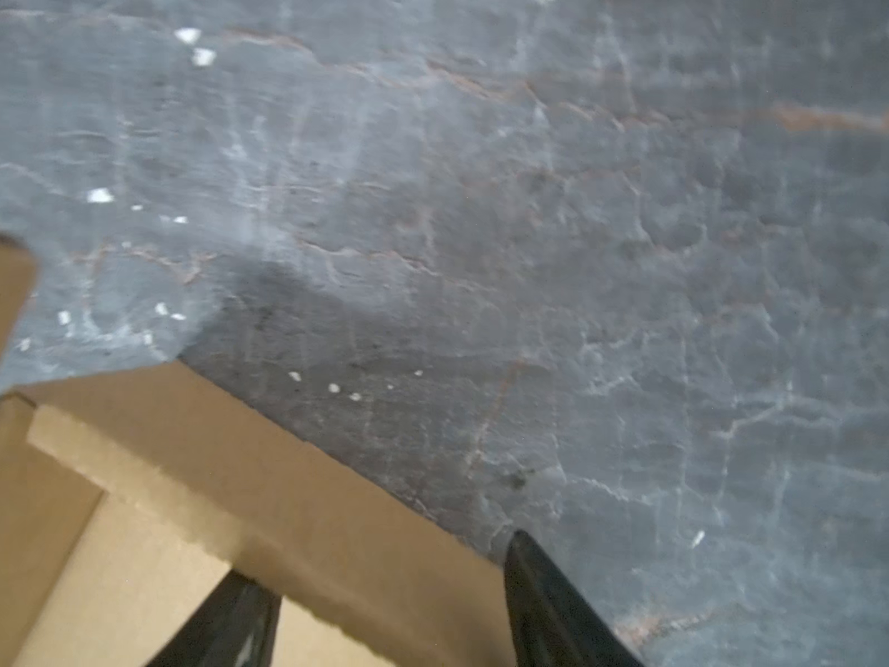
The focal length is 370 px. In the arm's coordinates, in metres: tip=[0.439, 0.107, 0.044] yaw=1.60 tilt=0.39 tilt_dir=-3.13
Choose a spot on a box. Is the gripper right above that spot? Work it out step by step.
Box: pixel (105, 568)
Spot straight below the gripper: (390, 548)
Gap right in the image ≈ -0.097 m
Gap up in the image ≈ -0.026 m
Image right, in the arm's axes = (cos(yaw), sin(yaw)) = (cos(1.60), sin(1.60)) = (-0.029, 1.000)
Image up, in the arm's axes = (-sin(yaw), cos(yaw)) = (-1.000, -0.029)
Move = gap right × image right + gap up × image up = -0.097 × (-0.029, 1.000) + (-0.026) × (-1.000, -0.029) = (0.029, -0.096) m
Target = tip + move = (0.439, 0.107) + (0.029, -0.096) = (0.468, 0.011) m
Length of the move = √(0.029² + (-0.096)²) = 0.100 m
Lined up (within 0.02 m)? 0.100 ≥ 0.02, so no
